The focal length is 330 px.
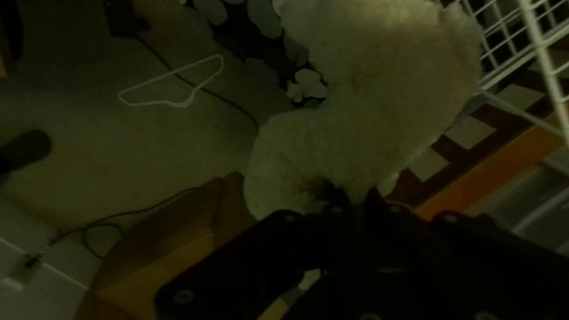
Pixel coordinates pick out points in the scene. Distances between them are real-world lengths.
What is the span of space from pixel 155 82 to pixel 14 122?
572mm

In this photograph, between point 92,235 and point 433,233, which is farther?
point 92,235

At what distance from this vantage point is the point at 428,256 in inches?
3.66

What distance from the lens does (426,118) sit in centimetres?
14.5

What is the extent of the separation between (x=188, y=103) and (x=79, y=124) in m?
0.436

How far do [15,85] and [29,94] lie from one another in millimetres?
50

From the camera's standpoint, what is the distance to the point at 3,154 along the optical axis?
1267mm

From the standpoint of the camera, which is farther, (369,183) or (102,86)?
(102,86)

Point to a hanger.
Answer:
(186, 102)

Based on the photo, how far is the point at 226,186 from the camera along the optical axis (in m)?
1.383

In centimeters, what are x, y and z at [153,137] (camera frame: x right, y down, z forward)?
(-55.1, -10.1, 134.8)

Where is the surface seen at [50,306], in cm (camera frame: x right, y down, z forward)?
(-93.3, 57.7, 129.4)

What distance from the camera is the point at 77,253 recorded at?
151.7 centimetres

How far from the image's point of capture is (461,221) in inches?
4.66

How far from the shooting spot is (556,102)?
0.823 feet

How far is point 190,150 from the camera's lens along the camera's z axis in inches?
54.91

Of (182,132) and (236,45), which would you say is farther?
(182,132)

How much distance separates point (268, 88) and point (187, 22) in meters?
0.379
